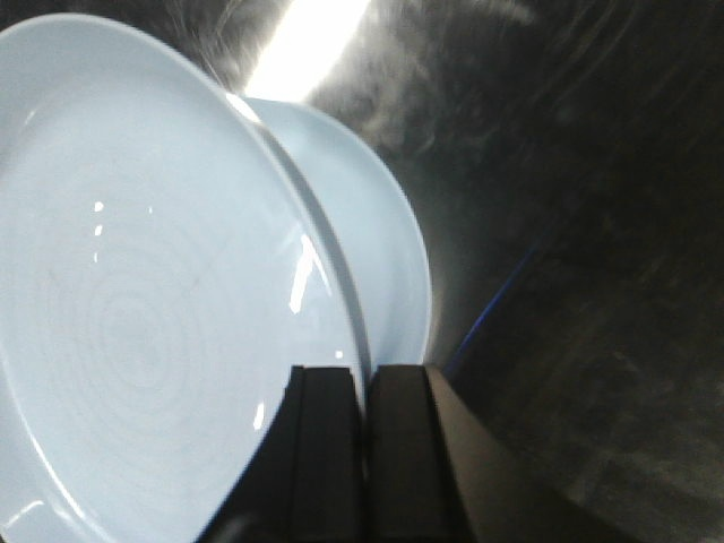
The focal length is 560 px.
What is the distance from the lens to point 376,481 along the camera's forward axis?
8.0 cm

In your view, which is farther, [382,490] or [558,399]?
[558,399]

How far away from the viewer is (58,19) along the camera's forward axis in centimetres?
13.0

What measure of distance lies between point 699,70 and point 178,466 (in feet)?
0.868

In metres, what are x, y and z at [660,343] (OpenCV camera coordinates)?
(0.130, 0.040, 0.245)

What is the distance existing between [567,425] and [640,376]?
39 mm

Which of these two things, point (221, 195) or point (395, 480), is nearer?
point (395, 480)

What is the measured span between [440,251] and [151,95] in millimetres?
164

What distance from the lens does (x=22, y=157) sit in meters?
0.154

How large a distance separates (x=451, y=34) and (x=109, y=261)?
0.194m

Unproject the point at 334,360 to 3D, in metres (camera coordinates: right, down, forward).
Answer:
(-0.007, 0.025, 0.129)

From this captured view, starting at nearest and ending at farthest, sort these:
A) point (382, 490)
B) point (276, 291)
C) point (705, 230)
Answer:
point (382, 490), point (276, 291), point (705, 230)

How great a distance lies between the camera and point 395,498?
0.251 feet

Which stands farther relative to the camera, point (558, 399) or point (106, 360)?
point (558, 399)

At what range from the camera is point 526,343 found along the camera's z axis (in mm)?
258

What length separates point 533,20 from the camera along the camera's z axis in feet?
0.864

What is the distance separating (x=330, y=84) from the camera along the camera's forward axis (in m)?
0.288

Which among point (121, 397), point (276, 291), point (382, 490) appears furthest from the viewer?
point (121, 397)

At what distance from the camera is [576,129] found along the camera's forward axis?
25.6cm

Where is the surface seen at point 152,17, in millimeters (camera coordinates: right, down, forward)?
(-120, -133, 319)

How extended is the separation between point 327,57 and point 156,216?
176 millimetres

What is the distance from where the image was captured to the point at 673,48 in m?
0.254
